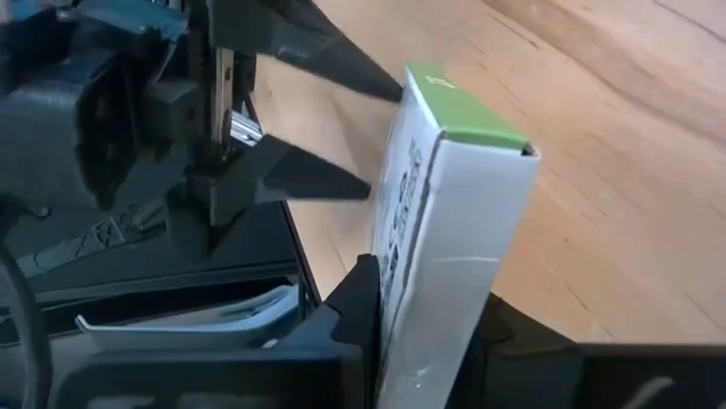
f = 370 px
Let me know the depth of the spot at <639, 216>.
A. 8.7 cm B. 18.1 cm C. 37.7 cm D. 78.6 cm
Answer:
A
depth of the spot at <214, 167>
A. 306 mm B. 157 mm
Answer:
B
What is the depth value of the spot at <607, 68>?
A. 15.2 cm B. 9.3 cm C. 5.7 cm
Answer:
B
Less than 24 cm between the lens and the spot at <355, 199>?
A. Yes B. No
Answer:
A
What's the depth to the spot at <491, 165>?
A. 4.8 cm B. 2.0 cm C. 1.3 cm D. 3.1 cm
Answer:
A
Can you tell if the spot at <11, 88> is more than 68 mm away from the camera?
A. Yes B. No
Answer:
A
